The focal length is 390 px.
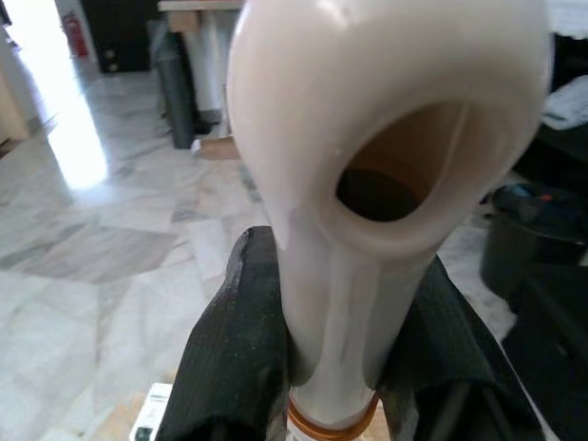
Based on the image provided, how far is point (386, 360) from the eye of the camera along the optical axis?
0.07m

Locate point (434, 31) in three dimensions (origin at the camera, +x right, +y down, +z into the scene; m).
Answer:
(0.016, -0.022, 0.044)

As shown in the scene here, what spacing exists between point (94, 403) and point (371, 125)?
42.16 inches

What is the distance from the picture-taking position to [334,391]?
72 mm

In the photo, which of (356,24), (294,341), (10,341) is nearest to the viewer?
(356,24)

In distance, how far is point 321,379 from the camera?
7.0 centimetres

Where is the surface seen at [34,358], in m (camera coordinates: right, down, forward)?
(-0.669, 0.357, 1.003)

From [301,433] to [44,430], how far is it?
1.04m

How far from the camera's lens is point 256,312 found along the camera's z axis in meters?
0.06

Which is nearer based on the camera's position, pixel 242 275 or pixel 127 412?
pixel 242 275

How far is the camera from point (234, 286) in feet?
0.22

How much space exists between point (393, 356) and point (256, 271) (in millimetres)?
28

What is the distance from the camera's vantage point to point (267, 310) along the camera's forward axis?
62 millimetres

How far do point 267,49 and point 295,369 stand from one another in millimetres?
54

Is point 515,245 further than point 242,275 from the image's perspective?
Yes

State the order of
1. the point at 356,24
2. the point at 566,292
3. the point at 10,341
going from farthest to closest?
the point at 10,341 > the point at 566,292 > the point at 356,24

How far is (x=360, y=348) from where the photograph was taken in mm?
62

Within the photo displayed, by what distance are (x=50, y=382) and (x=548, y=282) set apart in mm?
1204

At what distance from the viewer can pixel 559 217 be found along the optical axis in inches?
39.46

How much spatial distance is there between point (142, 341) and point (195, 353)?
1.10 meters

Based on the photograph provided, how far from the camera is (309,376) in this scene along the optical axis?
71 mm

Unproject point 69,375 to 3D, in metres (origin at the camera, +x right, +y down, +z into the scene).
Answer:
(-0.555, 0.385, 0.961)

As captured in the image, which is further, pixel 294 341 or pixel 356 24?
pixel 294 341
